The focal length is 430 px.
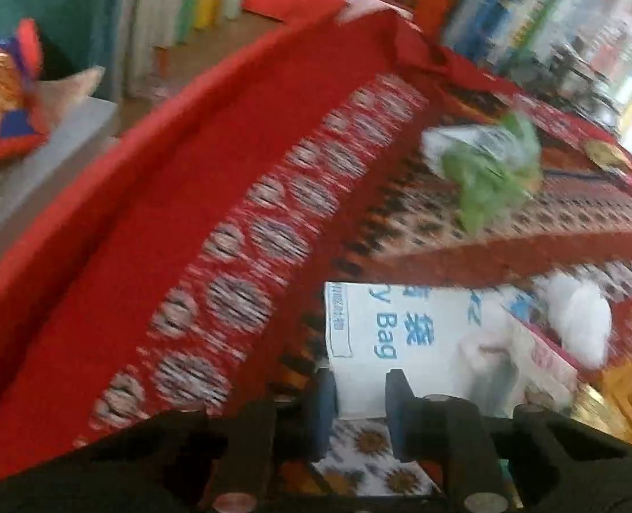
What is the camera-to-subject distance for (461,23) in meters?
0.399

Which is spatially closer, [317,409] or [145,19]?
[317,409]

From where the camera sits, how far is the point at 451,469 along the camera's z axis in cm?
6.6

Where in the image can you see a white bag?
(406, 332)

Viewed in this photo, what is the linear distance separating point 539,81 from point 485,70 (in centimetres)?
6.7

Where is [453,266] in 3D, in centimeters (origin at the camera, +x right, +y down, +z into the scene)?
(7.7, 0.5, 23.1)

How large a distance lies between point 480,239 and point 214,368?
0.590 ft

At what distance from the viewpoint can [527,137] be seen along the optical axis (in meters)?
0.261

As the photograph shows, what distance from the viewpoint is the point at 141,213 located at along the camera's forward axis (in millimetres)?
170

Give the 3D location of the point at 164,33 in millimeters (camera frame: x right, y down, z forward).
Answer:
(-134, -190, 314)

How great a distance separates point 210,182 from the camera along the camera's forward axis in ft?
0.627

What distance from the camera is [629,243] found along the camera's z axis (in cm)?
31.4

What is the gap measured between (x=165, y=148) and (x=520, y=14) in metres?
0.400

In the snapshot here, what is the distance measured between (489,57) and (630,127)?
227mm

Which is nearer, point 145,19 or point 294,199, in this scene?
point 294,199

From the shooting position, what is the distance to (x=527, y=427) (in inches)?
3.07

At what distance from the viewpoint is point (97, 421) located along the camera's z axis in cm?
11.6

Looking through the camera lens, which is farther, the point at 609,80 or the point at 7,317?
the point at 609,80
